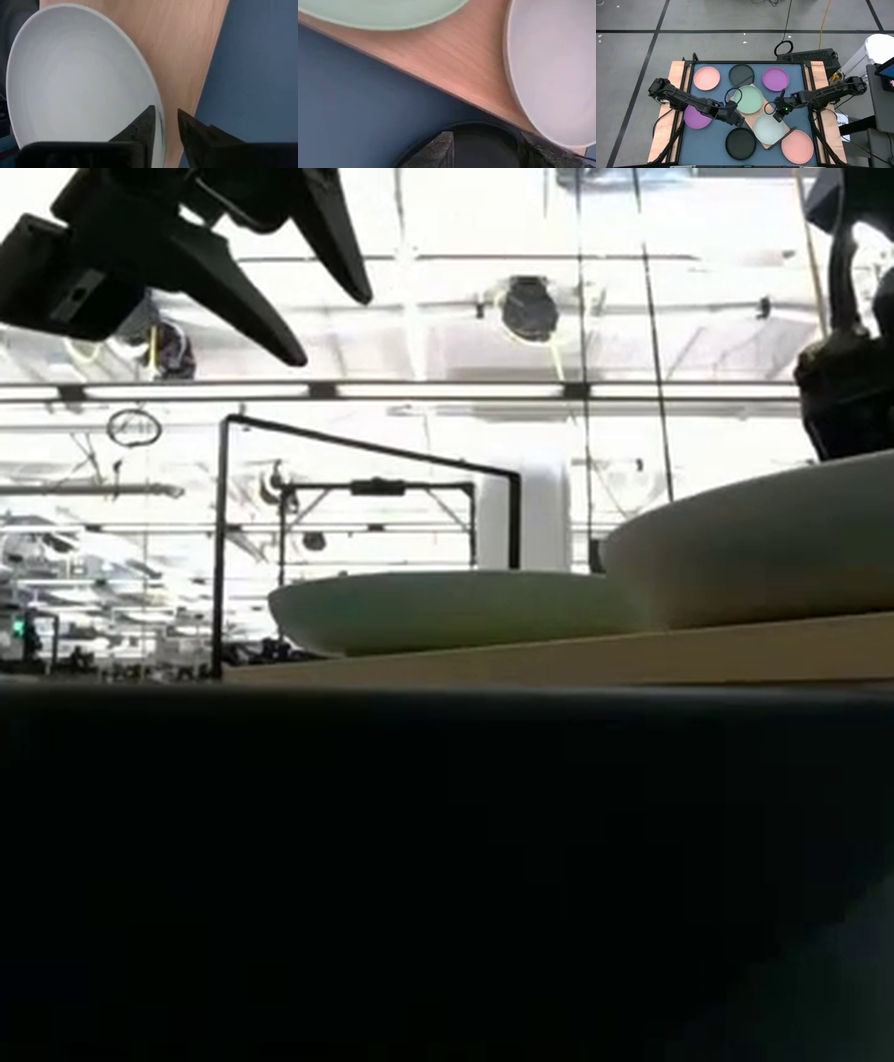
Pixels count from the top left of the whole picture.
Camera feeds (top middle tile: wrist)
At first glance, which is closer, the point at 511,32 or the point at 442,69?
the point at 442,69

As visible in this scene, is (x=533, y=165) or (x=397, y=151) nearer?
(x=533, y=165)

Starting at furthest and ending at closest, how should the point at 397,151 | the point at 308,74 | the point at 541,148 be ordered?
the point at 397,151 → the point at 308,74 → the point at 541,148

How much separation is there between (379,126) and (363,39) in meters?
0.08

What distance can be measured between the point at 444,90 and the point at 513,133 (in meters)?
0.10

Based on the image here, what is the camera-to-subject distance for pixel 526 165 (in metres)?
0.09

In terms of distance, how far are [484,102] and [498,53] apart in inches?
1.95

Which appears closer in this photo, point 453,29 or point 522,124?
point 453,29

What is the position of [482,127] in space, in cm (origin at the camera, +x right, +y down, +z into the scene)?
(3.7, 4.5, 26.7)

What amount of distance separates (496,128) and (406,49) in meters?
0.13

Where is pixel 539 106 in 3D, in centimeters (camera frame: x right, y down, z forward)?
(10.1, 2.4, 27.4)

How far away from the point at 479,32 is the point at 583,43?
5.93 inches

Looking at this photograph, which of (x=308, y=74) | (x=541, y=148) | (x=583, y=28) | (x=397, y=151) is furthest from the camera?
(x=583, y=28)

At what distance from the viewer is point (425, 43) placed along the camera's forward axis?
0.705 feet

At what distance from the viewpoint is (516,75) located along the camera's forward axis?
0.846 feet

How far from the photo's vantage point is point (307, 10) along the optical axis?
0.491ft

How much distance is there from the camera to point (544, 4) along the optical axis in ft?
0.91

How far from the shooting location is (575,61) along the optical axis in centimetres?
30.0

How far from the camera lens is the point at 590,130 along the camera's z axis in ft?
0.90

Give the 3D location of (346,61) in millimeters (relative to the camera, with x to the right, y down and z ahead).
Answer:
(-84, -19, 227)

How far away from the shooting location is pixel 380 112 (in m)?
0.24

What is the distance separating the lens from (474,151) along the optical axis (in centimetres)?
27.7

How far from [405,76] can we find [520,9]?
5.16 inches
